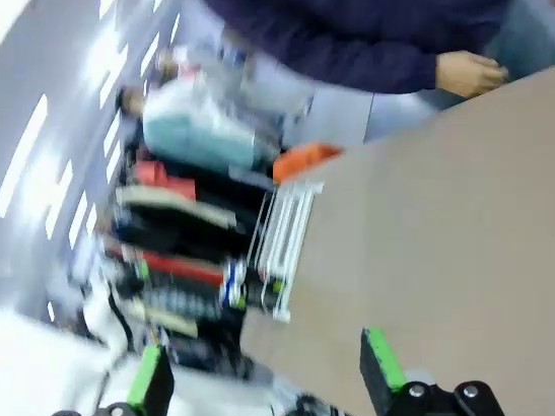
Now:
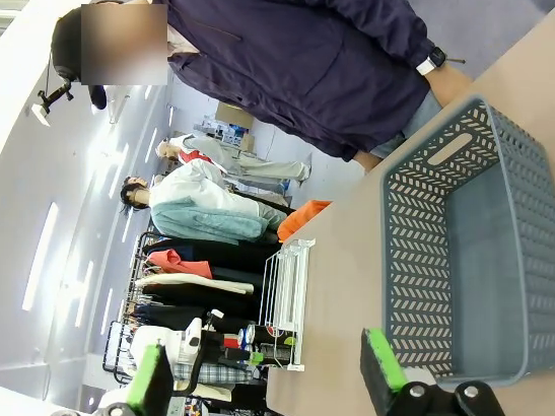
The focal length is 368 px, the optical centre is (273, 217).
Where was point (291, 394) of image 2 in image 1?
[270, 341]
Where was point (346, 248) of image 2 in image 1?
[358, 203]
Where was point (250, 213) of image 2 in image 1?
[244, 141]
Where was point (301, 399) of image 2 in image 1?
[281, 349]
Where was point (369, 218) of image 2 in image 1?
[391, 179]
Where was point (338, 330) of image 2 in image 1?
[335, 287]
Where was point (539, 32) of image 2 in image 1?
out of view
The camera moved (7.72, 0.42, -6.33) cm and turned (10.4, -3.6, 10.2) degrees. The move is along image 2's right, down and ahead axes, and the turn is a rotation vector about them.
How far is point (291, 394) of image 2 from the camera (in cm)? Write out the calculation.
In image 1: (270, 341)
Lens distortion: too large to triangulate
Estimated depth ≈ 99.1 cm
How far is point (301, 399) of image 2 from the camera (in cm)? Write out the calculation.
In image 1: (281, 349)
Lens distortion: too large to triangulate
Estimated depth ≈ 91.7 cm
